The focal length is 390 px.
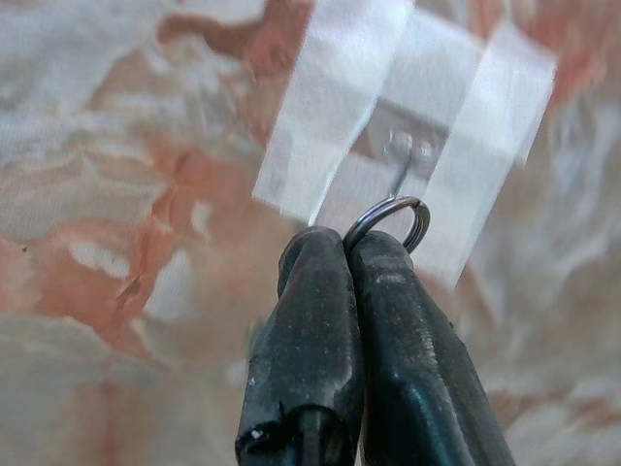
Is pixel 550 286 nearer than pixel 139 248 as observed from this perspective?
No

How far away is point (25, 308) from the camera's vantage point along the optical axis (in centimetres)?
16.7

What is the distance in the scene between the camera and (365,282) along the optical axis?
7.1 centimetres

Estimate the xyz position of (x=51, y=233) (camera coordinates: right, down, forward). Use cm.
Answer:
(-10.2, 0.2, 15.8)

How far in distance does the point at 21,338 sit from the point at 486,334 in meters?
0.225

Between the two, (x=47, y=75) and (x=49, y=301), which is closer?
(x=47, y=75)

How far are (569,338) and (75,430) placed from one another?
26.6 cm

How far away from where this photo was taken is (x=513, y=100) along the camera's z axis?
16.3 cm

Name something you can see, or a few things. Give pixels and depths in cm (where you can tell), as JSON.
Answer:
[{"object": "taped-on hook", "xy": [402, 160], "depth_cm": 16.5}, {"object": "small metal key ring", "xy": [394, 218]}]

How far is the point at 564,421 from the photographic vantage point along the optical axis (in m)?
0.243

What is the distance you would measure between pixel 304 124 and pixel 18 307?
0.143 meters

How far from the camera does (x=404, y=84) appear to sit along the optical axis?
0.510 feet

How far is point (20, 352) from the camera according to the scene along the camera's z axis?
0.571ft

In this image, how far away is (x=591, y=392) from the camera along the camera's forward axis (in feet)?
0.779

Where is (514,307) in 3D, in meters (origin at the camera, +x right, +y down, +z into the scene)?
(0.111, 0.042, 0.204)

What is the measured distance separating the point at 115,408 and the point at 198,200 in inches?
4.49

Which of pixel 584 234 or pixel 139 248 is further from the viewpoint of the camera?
pixel 584 234

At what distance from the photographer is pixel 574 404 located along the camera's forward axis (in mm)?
239
